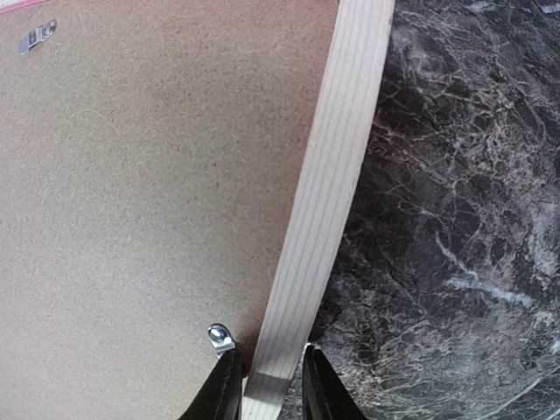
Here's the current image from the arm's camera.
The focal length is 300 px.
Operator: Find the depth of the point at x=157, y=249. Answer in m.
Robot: approximately 0.098 metres
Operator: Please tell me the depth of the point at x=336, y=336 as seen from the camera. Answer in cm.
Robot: approximately 10.3 centimetres
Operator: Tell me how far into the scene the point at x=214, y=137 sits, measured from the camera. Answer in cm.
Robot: approximately 8.9 centimetres
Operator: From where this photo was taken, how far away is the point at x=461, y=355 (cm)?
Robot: approximately 9.7 centimetres
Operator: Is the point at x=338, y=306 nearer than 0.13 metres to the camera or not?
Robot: yes
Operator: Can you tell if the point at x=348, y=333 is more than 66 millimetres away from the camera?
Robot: yes
